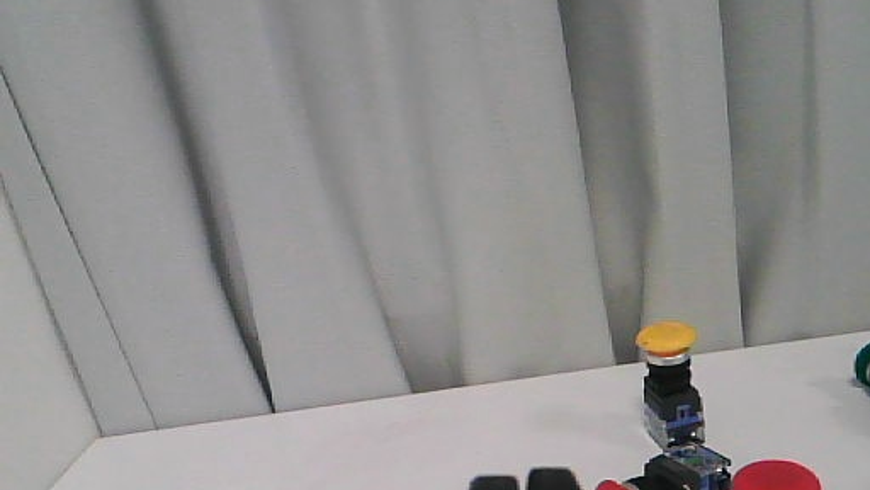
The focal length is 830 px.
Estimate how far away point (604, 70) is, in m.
0.60
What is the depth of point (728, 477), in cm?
47.8
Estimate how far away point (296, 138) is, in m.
0.59
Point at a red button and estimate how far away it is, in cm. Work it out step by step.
Position in the image: (779, 489)
Edge pixels: (733, 488), (819, 488)
Apparent size = 819 − 733 = 86 px
True size ≈ 3.6 cm
Depth = focal length × true size / apparent size = 830 × 3.6 / 86 = 34.7 cm
